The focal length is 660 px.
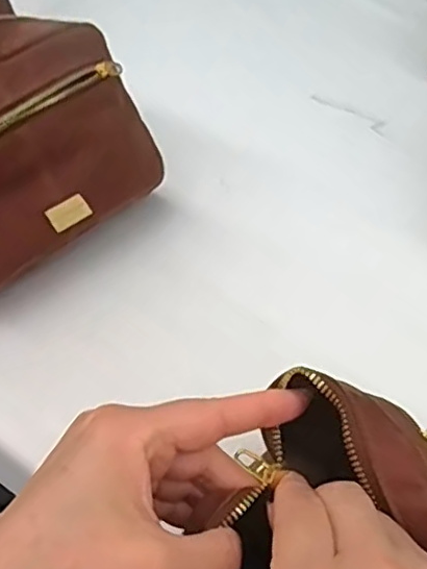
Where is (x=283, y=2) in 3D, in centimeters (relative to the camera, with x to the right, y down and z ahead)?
(7.8, -30.2, 76.1)

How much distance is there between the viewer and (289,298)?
1.620ft

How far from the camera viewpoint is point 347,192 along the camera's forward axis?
0.560 m

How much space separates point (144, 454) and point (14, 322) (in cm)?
24.4

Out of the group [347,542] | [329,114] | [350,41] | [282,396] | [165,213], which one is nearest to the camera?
[347,542]

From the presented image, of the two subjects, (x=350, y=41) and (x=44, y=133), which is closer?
(x=44, y=133)

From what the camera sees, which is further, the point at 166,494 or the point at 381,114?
the point at 381,114

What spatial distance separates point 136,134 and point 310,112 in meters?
0.222

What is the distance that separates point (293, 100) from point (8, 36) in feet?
0.973

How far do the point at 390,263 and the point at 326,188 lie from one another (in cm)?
8.8

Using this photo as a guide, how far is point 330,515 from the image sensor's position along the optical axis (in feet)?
0.721

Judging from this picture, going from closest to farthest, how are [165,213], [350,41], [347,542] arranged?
[347,542], [165,213], [350,41]

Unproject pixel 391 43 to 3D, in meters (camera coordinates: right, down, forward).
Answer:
(0.188, -0.251, 0.727)

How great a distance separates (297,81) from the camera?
0.661 metres

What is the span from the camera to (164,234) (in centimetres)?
50.0

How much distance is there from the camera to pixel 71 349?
0.458 meters

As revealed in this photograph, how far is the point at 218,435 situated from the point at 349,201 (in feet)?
1.108

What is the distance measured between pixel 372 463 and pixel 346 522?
0.036 meters

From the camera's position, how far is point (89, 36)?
17.84 inches

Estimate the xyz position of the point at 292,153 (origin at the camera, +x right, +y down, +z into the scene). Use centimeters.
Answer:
(6.8, -11.0, 58.3)

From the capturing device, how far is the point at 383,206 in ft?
1.816

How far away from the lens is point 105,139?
45.5 centimetres

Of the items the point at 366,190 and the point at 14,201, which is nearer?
the point at 14,201
